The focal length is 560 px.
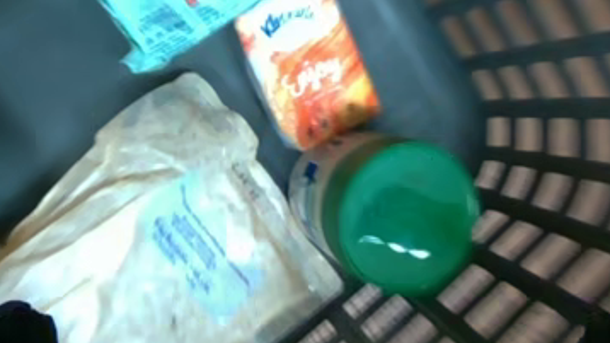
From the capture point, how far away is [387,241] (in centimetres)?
23.3

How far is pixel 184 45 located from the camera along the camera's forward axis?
25.6 cm

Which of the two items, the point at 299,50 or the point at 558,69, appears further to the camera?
the point at 299,50

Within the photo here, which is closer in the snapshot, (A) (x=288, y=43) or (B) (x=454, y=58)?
(A) (x=288, y=43)

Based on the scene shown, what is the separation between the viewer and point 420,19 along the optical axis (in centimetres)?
30.7

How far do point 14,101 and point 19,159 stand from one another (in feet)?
0.09

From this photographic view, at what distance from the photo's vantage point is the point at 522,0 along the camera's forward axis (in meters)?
0.24

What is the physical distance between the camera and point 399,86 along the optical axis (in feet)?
1.04

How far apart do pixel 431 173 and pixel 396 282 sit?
0.05 meters

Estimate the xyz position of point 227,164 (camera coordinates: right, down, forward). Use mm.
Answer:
(-39, -4, 277)

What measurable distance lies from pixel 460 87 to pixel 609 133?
94 millimetres

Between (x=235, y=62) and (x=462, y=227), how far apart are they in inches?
5.60

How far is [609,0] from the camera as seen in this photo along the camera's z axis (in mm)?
203

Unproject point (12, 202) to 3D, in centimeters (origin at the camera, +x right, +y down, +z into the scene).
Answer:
(-14.3, 1.5, 27.2)

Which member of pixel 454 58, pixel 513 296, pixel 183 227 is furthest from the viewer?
pixel 454 58

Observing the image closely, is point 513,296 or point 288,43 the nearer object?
point 513,296

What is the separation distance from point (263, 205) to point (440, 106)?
0.395 ft

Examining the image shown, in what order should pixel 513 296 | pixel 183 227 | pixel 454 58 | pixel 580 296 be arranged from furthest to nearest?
pixel 454 58 > pixel 183 227 > pixel 513 296 > pixel 580 296

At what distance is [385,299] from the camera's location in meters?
0.29

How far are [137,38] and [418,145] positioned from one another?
132 mm

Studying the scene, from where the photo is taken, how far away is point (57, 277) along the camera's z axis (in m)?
0.24

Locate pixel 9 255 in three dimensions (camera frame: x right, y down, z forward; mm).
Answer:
(-125, 35, 236)

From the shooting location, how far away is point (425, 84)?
32.0 cm
